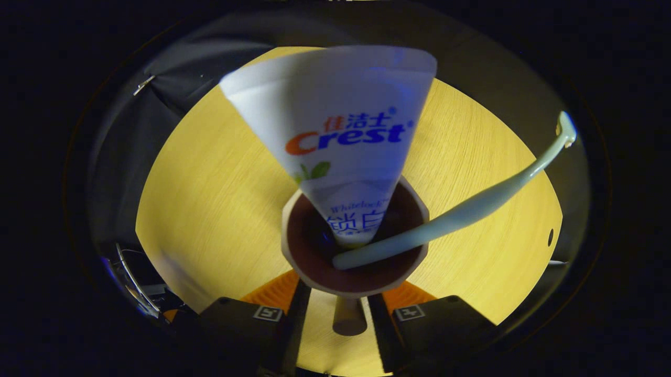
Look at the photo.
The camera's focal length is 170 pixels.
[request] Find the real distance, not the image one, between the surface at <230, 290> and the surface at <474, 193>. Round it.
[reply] approx. 43 centimetres
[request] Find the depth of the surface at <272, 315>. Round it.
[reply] approx. 6 centimetres
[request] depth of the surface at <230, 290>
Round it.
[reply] approx. 19 centimetres
